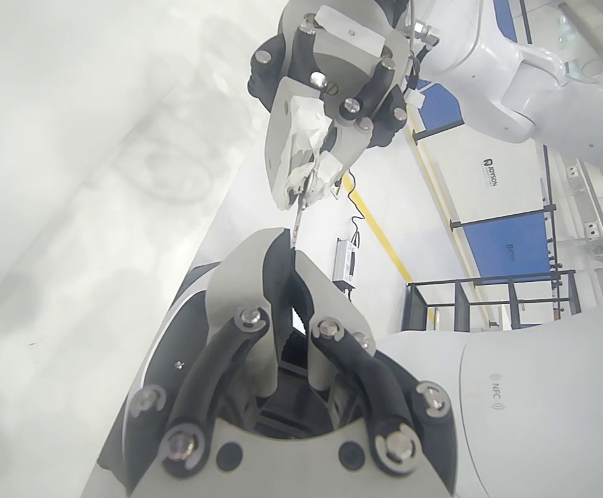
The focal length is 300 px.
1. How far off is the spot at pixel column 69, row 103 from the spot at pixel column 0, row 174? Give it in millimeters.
Looks like 71 millimeters.
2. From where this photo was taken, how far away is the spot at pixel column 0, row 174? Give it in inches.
6.6 inches.
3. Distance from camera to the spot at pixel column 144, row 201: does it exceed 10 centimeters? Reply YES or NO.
YES.
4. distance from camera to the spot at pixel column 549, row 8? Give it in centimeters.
It's roughly 403.7 centimeters from the lens.
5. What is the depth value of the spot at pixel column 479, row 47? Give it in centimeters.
Looks like 30.1 centimeters.
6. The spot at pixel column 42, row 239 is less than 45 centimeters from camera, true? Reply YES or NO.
YES.
